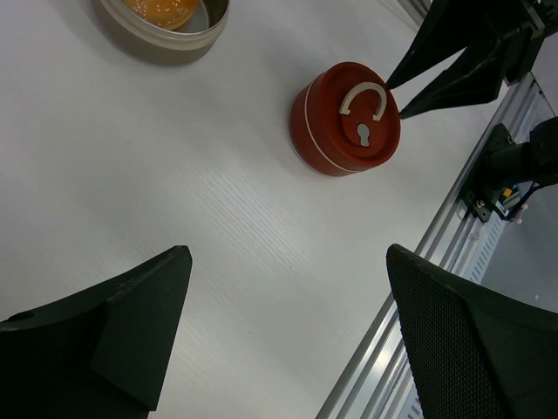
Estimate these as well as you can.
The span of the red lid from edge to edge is 4.8 inches.
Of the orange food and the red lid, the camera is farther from the red lid.
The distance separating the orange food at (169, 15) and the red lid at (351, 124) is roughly 7.7 inches.
